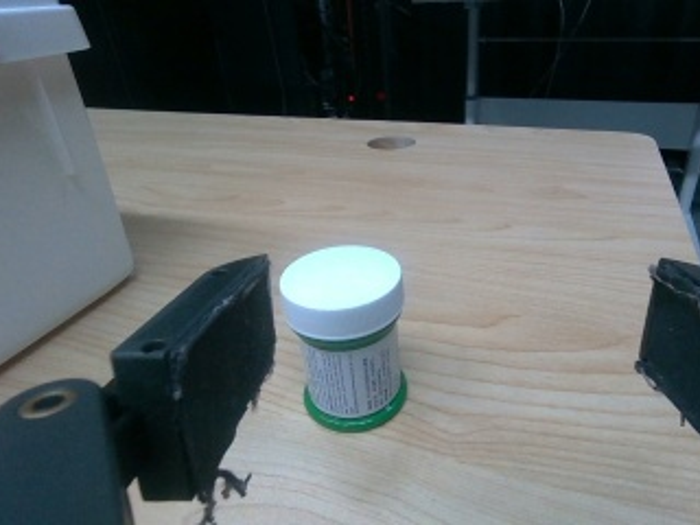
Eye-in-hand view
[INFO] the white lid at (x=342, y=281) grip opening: 3.8 centimeters
